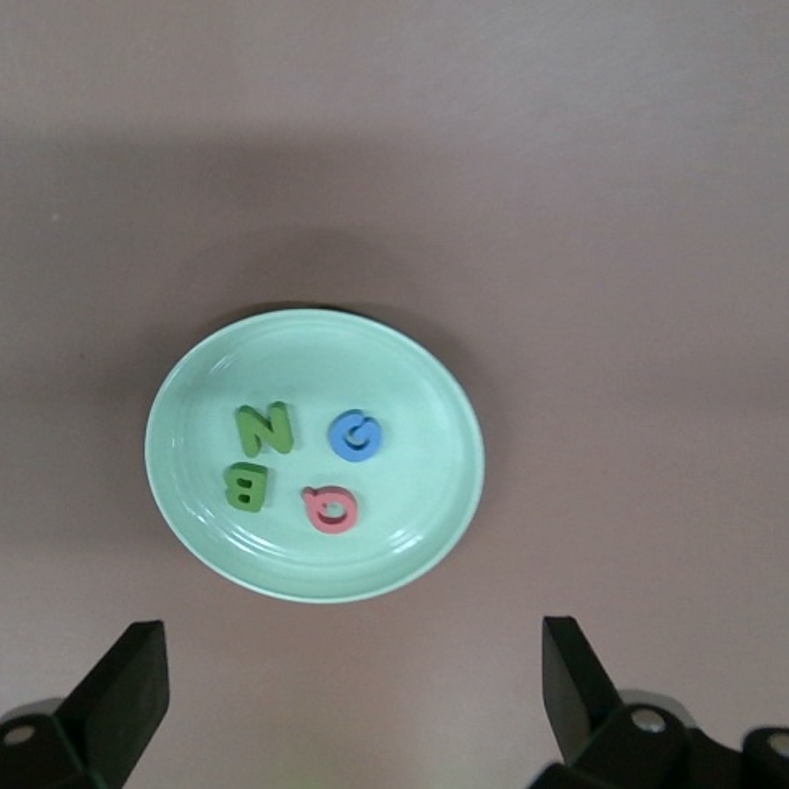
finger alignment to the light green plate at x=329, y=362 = 1.0 in left; 2.2 in up
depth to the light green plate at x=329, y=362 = 14.5 in
